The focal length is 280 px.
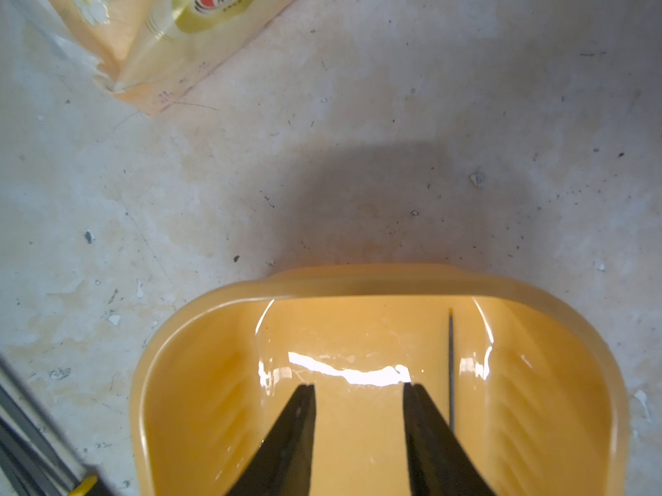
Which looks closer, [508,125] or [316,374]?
[508,125]

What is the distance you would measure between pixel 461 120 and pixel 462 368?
0.393 ft

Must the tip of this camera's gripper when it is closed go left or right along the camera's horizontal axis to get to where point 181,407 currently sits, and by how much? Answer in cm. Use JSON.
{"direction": "left", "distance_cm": 6.7}

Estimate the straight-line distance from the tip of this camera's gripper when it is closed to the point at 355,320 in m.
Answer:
0.06

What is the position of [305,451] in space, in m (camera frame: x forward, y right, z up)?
(0.093, -0.008, -0.062)

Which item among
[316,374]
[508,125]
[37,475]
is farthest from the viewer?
[37,475]

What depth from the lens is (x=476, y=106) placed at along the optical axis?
13.0 cm

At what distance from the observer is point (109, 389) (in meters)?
0.18

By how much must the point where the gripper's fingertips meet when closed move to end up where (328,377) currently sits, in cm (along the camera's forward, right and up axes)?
(6.1, -0.8, -1.8)

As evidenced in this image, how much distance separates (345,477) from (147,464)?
108 mm

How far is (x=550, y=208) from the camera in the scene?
13.4 cm

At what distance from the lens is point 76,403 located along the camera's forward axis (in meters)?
0.19

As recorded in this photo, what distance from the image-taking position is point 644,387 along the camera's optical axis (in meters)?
0.14

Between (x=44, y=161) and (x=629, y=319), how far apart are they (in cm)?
32.6

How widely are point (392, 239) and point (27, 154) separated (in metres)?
0.20

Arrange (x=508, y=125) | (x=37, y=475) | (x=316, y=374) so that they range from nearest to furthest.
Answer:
1. (x=508, y=125)
2. (x=316, y=374)
3. (x=37, y=475)

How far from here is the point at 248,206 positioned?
0.500 ft

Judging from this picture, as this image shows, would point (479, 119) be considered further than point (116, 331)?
No

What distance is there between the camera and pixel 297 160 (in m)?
0.14

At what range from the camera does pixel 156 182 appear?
15.7cm

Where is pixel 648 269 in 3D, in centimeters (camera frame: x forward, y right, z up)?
(13.2, 16.5, -1.0)

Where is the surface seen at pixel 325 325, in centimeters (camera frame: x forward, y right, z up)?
(15.3, -0.2, -3.9)

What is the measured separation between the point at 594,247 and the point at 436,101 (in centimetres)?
10.7

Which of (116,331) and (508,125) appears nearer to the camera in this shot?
(508,125)

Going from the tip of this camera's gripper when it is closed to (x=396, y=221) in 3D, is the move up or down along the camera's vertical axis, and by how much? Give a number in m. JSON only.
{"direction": "up", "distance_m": 0.062}

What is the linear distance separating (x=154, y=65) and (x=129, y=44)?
1.1cm

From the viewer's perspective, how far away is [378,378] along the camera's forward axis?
0.15m
